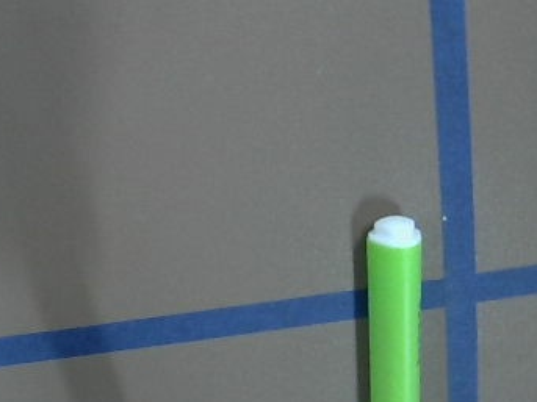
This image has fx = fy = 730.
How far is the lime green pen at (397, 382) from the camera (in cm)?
22.3
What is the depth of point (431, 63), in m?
0.211
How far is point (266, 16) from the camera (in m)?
0.207
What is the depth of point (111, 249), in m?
0.223
